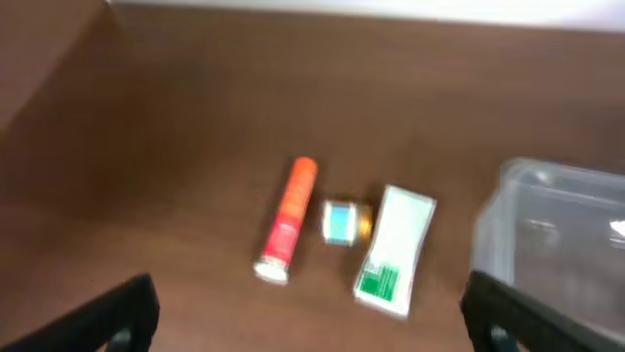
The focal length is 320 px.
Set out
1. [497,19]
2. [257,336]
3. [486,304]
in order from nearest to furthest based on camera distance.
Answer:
[486,304] < [257,336] < [497,19]

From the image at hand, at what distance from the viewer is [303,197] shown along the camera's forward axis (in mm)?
357

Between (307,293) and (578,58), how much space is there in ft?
1.625

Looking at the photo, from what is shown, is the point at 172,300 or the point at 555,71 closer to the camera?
the point at 172,300

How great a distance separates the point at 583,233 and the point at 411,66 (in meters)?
0.295

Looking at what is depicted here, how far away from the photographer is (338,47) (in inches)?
19.59

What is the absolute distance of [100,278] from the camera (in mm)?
359

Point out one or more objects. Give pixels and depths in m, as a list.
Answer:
- white-and-green box (393, 250): 0.315 m
- orange tube (286, 233): 0.335 m
- small jar (341, 222): 0.325 m

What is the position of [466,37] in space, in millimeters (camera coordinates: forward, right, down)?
(484, 235, -213)

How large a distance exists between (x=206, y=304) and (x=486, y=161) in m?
0.364

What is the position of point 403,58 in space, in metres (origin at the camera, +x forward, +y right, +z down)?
(0.475, 0.135, -0.178)

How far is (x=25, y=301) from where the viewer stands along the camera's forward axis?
35.3cm

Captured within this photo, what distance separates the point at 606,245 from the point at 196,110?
0.524 metres

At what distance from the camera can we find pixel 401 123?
0.422 metres

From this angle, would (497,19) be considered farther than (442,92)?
Yes

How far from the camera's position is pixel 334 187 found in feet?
1.270

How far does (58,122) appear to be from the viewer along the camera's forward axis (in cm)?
47.5

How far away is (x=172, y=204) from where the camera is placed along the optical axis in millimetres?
394
